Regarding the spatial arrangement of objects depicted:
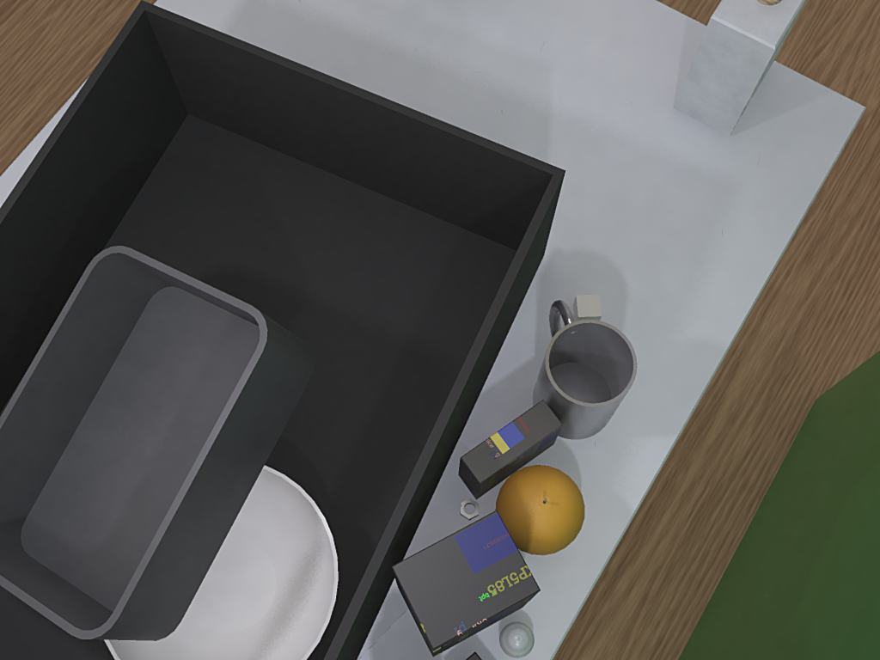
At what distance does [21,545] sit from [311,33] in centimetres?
58.5

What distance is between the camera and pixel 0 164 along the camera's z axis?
5.982 feet

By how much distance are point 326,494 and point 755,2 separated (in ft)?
1.925

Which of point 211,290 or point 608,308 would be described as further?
point 608,308

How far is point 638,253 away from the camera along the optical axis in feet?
3.231

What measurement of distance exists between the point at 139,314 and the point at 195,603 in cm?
25.3

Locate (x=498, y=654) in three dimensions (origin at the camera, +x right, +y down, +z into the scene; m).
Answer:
(0.050, 0.276, 0.857)

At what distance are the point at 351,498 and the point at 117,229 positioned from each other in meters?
0.356

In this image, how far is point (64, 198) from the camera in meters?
0.876

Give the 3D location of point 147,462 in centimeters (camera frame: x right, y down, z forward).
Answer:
(-24.1, 10.9, 82.8)

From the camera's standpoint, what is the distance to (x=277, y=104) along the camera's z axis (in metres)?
0.925

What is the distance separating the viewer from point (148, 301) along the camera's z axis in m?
0.874

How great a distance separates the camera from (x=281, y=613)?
85.8 cm

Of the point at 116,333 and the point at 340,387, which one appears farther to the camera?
the point at 340,387

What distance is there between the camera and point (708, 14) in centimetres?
194.6

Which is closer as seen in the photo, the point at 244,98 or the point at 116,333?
the point at 116,333

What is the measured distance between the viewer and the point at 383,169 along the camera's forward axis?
95.0cm
